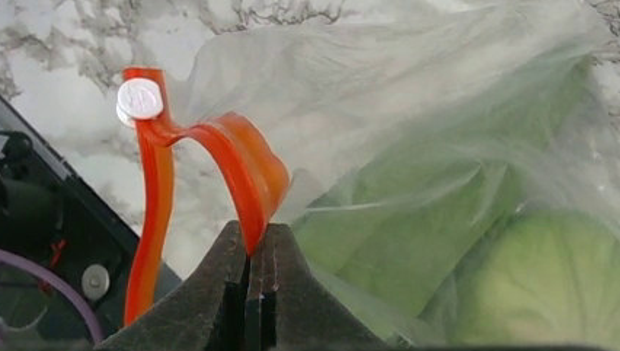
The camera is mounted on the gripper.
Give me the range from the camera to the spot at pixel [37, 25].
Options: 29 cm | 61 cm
61 cm
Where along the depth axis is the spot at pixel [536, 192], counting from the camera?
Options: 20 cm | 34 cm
34 cm
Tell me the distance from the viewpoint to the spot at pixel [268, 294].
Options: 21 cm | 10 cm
10 cm
